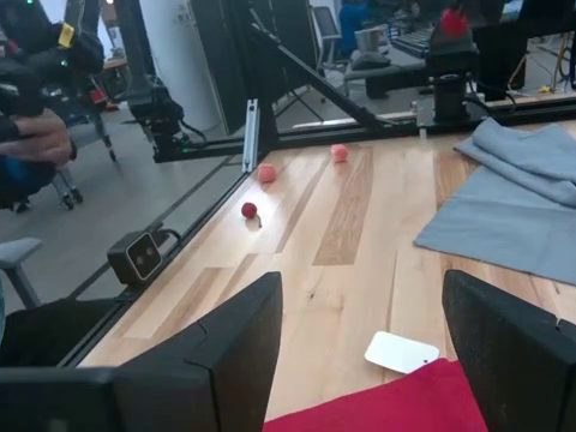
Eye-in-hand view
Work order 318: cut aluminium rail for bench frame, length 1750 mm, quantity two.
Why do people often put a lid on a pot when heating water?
A lid traps heat and steam, so the water boils sooner.

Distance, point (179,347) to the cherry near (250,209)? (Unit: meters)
0.488 meters.

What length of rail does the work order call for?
1750 mm

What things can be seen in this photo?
A wooden table with folded cloths, a small white flat object, some small round red and pink objects, a small black camera-like box, metal framing and office chairs behind.

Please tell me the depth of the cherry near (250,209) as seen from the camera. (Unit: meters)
0.552 meters.

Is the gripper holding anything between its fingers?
No, nothing is gripped

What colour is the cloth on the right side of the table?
Grey-blue

